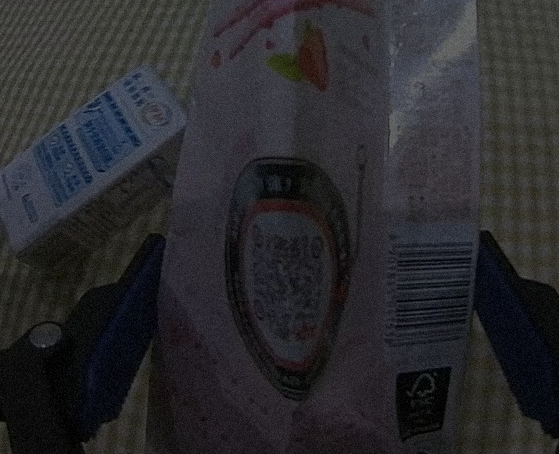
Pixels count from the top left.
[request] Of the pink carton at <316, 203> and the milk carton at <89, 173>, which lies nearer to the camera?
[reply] the pink carton
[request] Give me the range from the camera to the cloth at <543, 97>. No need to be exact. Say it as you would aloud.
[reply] twenty-two centimetres
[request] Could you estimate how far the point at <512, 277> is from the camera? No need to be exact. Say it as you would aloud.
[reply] nine centimetres
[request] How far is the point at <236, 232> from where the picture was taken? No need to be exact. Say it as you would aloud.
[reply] eight centimetres
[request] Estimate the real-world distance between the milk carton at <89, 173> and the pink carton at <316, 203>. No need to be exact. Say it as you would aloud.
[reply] fifteen centimetres
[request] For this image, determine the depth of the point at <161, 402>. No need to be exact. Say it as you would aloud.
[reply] ten centimetres
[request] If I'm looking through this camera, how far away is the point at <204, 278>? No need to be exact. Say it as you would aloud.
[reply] nine centimetres
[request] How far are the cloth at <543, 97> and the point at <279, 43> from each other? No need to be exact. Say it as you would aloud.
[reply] twenty-one centimetres
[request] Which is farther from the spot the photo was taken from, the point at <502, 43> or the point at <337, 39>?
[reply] the point at <502, 43>
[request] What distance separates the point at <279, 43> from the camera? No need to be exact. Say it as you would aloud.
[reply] eight centimetres
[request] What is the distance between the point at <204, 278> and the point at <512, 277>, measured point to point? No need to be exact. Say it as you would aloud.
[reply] six centimetres
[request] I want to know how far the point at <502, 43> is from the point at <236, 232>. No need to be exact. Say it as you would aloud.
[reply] twenty-three centimetres
